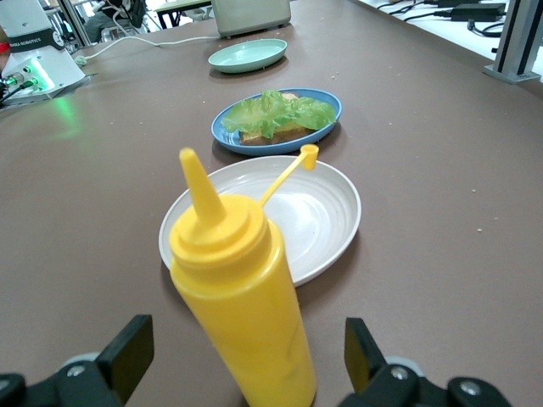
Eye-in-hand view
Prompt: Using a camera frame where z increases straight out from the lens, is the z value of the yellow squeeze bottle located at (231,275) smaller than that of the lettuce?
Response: yes

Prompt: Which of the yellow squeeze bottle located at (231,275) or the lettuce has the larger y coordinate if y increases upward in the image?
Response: the lettuce

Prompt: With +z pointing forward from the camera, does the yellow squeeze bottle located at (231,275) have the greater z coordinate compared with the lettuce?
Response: no

